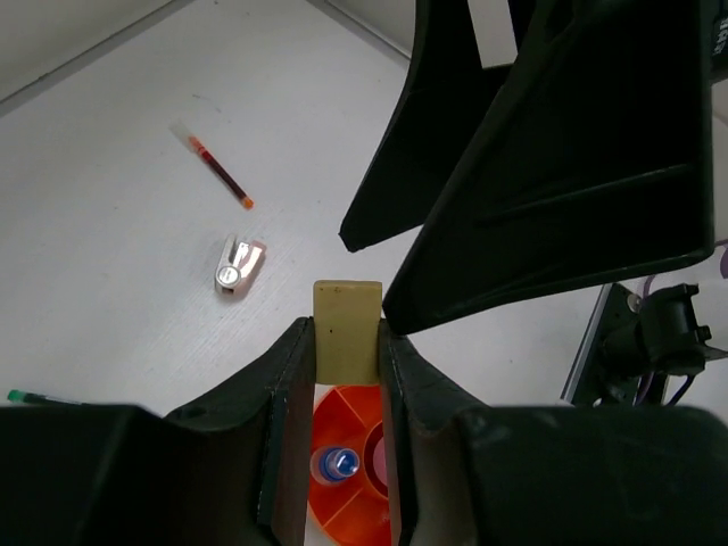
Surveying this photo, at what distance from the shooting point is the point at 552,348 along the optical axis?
1.822 feet

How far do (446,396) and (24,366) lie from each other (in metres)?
0.46

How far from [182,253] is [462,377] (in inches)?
13.33

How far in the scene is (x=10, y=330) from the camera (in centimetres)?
40.5

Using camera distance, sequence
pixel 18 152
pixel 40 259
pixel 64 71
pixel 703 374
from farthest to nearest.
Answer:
pixel 703 374 → pixel 64 71 → pixel 18 152 → pixel 40 259

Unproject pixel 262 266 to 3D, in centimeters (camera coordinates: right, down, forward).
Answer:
(-11.7, -1.4, 49.5)

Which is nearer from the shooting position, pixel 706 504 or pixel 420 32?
pixel 706 504

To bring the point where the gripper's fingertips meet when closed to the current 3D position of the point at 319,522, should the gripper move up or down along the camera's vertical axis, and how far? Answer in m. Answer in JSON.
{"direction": "down", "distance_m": 0.164}

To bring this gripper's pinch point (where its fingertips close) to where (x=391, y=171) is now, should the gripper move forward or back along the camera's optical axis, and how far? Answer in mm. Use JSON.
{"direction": "forward", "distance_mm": 31}

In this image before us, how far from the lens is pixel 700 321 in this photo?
436 millimetres

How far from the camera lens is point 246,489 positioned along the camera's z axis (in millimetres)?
62

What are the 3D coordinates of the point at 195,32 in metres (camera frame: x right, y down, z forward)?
(-0.234, -0.336, 0.600)

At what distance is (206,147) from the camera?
0.54 m

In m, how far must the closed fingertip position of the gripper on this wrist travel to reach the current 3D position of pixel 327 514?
0.24

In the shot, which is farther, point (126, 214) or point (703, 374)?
point (703, 374)

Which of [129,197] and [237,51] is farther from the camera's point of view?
[237,51]

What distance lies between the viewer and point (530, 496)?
0.03 metres

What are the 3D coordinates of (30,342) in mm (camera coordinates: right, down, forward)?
(-310, 58, 405)

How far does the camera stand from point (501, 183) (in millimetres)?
106

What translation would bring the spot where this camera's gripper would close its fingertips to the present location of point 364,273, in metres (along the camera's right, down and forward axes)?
(0.003, -0.023, 0.376)

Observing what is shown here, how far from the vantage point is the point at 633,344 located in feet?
1.68

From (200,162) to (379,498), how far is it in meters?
0.41

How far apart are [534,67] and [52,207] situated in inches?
20.25

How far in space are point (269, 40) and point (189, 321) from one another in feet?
1.40

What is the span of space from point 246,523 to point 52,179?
532mm

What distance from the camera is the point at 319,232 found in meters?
0.53

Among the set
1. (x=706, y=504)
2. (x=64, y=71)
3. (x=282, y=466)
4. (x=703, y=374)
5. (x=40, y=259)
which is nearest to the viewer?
(x=706, y=504)
